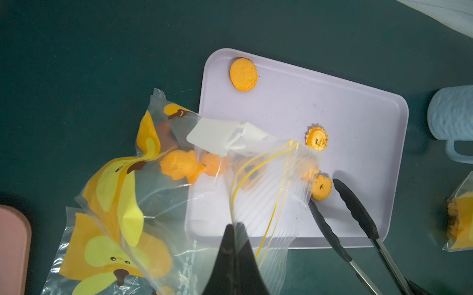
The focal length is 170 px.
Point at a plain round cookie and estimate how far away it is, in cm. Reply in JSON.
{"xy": [244, 73], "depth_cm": 23.6}
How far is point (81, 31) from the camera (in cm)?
19.7
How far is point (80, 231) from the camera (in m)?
0.207
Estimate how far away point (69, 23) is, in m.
0.194
